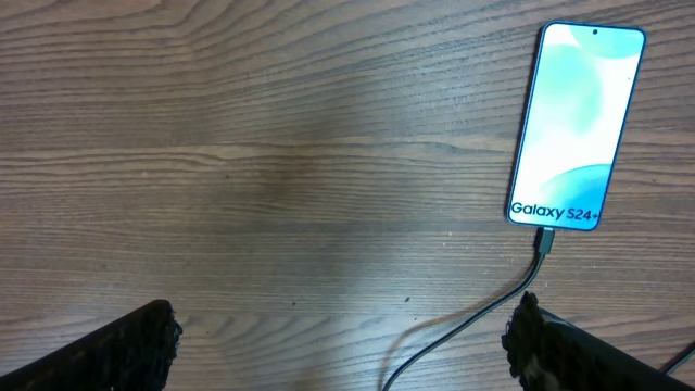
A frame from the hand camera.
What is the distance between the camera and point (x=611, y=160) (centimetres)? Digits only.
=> 27.7
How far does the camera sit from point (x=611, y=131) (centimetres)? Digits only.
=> 27.3
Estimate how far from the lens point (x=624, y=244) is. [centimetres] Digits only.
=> 30.0
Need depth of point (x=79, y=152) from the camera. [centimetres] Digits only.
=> 31.0
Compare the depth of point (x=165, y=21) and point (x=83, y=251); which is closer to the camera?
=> point (x=165, y=21)
